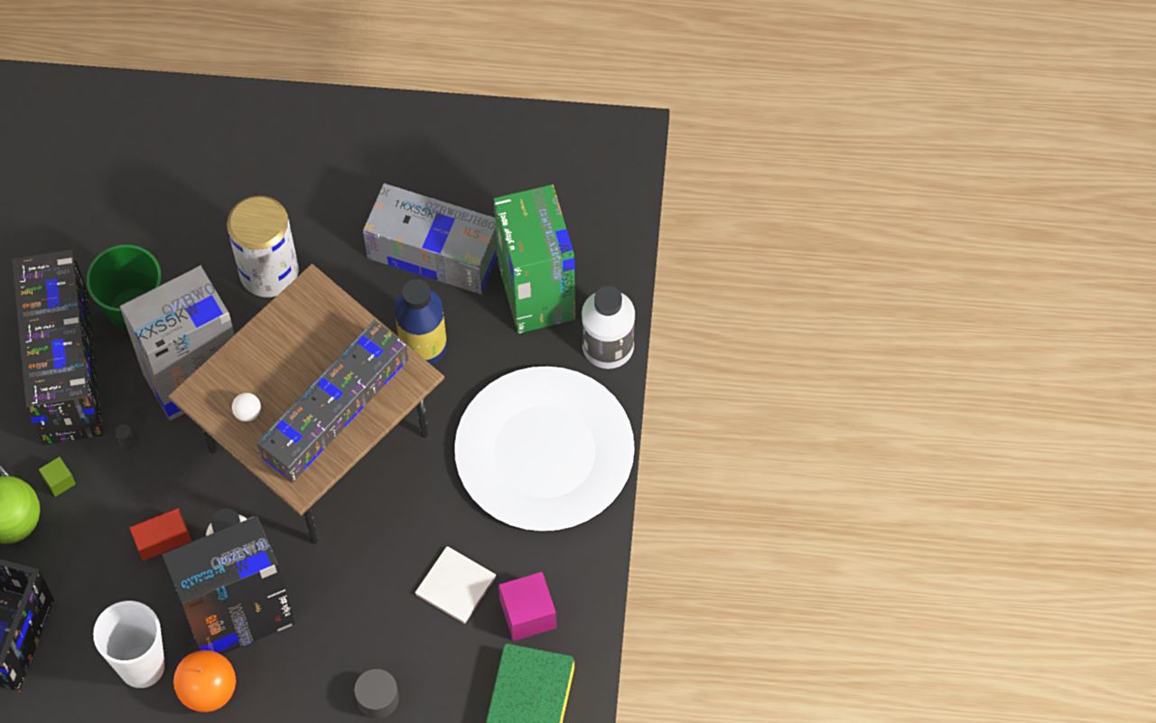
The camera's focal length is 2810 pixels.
Checking: how far is the box located at (332, 400) from my camera right now? A rough figure will do. I'd estimate 2.9 metres.
Checking: how far is the cup located at (131, 643) from my camera right now? A rough figure will do. I'd estimate 2.9 metres.
Checking: how far is the ball located at (246, 407) from my camera right now? A rough figure will do. I'd estimate 2.9 metres.
